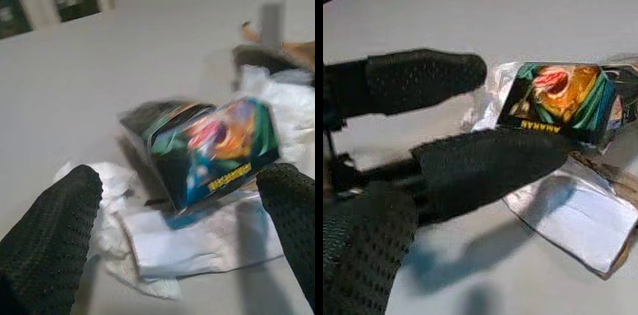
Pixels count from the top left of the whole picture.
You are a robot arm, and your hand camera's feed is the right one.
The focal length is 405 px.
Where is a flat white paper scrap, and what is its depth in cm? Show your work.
Location: (578, 218)
Opposite edges: (552, 244), (598, 177)
Size in the image = sqrt((598 - 552)^2 + (244 - 177)^2) = 81 px
Physical size: about 3.1 cm
Depth = focal length * physical size / size in the image = 405 * 3.1 / 81 = 15.5 cm
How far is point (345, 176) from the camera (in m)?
0.134
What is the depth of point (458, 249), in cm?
17.0
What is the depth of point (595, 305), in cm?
13.5
